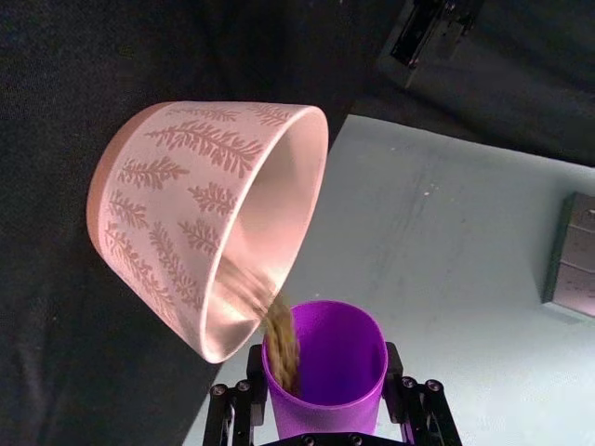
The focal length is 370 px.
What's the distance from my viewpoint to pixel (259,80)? 27.5 cm
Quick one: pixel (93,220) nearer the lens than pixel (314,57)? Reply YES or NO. YES
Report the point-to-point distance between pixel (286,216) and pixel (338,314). 10.1 cm
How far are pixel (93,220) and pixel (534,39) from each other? 84.3 cm
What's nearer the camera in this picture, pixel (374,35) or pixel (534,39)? pixel (374,35)
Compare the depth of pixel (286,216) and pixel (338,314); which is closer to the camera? pixel (338,314)
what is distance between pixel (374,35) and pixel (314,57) 24.4 cm
